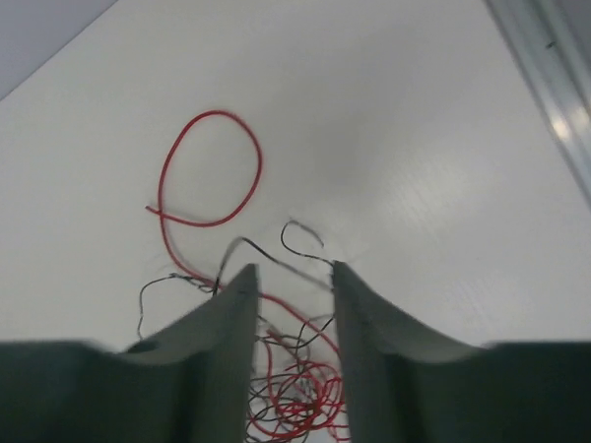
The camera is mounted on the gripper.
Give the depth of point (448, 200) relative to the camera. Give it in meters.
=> Around 0.282 m
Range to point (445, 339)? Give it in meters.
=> Around 0.076 m
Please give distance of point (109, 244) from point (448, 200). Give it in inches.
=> Around 11.4 in
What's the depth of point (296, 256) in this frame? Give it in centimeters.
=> Around 31.4 cm
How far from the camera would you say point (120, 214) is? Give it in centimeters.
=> Around 33.8 cm
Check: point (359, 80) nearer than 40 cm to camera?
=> Yep
